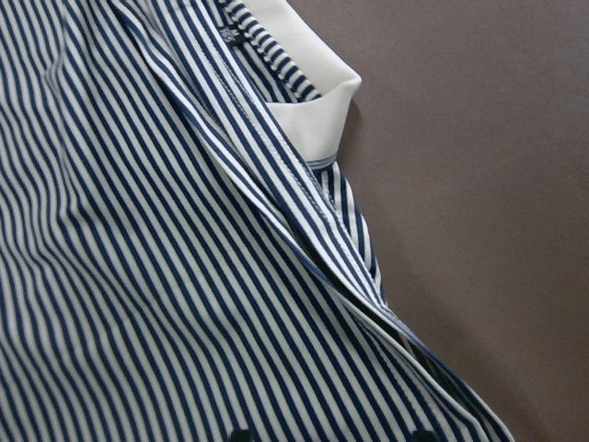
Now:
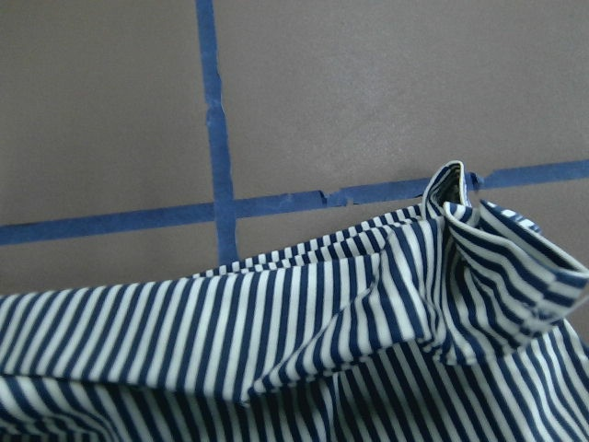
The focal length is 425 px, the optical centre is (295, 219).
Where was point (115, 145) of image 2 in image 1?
out of view
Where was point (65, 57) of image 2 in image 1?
out of view
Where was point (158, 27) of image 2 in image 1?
out of view
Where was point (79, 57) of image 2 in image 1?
out of view
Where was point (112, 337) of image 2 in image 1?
out of view
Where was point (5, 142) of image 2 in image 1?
out of view
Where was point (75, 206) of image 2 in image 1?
out of view
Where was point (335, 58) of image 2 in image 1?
out of view
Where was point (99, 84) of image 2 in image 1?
out of view
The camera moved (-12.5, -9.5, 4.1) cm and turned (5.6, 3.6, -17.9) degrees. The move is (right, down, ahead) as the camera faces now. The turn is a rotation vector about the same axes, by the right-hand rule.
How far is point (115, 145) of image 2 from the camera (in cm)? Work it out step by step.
Match in image 1: out of view, so can't triangulate
Depth ≈ 21.9 cm
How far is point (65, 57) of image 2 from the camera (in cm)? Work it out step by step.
Match in image 1: out of view, so can't triangulate
Depth ≈ 23.6 cm
